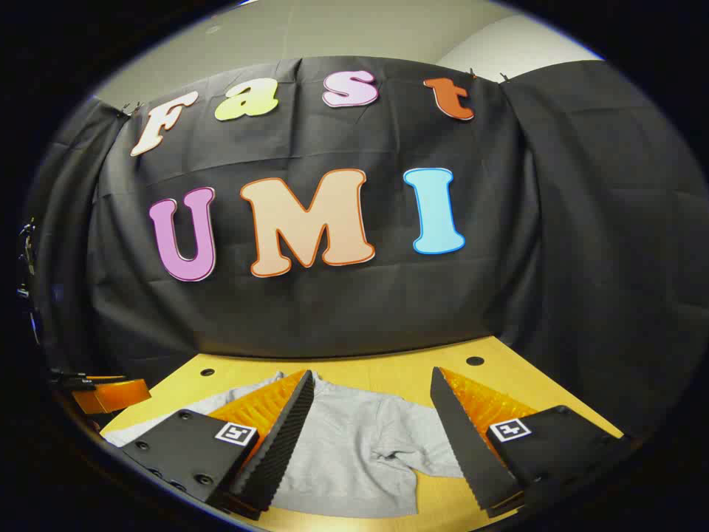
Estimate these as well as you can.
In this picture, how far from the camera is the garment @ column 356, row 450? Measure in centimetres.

30 cm

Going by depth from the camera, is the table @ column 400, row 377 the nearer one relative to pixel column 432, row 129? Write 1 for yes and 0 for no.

1

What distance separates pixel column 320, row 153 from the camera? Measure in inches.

25 in

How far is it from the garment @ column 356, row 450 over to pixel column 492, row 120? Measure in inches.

51 in

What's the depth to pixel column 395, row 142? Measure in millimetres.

665 mm

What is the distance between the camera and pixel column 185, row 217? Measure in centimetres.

57 cm

